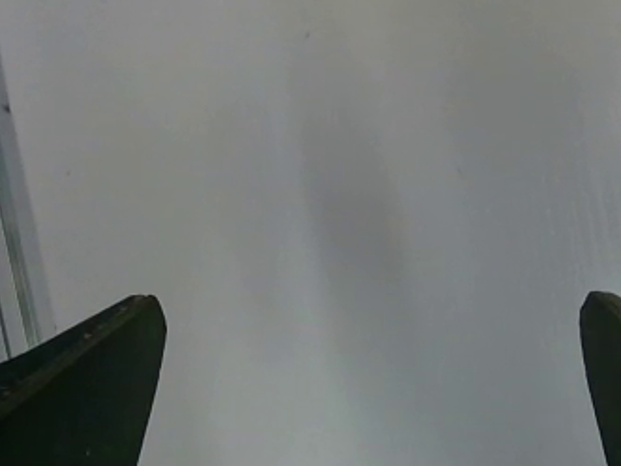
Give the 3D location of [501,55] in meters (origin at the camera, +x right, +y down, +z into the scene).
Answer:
(0.067, -0.062, 0.253)

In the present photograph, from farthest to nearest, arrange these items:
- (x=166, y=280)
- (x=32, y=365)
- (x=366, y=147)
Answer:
1. (x=166, y=280)
2. (x=366, y=147)
3. (x=32, y=365)

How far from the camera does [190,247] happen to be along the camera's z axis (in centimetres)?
30.1

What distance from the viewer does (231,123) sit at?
0.948ft

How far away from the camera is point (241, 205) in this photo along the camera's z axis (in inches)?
11.48

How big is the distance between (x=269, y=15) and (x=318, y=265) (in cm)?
9.7

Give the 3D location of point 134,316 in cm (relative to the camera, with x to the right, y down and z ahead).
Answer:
(-3.2, 1.5, 13.5)

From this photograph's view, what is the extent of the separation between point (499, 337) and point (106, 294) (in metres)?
0.164

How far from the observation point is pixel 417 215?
0.270 metres

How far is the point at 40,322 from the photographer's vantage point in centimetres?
34.0

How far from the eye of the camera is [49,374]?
10.3 cm

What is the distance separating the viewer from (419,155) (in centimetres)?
26.7

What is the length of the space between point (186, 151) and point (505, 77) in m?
0.127

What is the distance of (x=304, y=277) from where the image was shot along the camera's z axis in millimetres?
287

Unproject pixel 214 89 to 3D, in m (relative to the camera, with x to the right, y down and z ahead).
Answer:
(-0.037, -0.056, 0.289)

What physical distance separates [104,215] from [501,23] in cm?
17.7

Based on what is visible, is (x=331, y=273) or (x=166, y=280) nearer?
(x=331, y=273)

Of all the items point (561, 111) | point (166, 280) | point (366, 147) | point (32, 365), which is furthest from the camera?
point (166, 280)

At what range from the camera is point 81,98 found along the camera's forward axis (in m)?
0.309

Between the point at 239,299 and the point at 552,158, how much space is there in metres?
0.133
